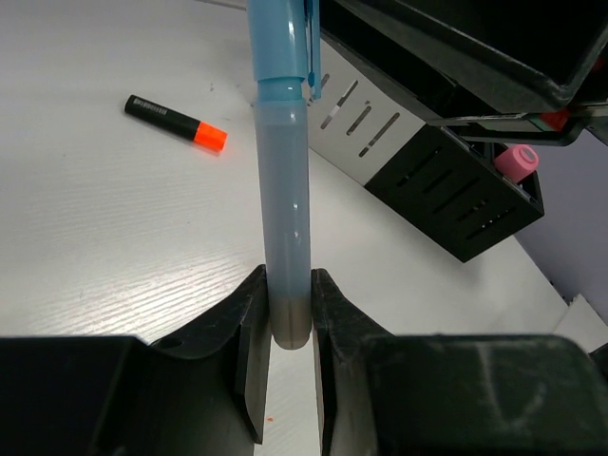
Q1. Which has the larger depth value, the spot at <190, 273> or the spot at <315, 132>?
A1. spot at <315, 132>

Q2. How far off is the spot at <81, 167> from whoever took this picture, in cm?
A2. 31.9

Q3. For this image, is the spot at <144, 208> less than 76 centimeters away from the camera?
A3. Yes

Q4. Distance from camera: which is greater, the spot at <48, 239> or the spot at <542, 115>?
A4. spot at <48, 239>

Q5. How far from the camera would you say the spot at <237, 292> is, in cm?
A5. 11.0

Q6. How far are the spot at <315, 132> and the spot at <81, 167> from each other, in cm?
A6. 27.8

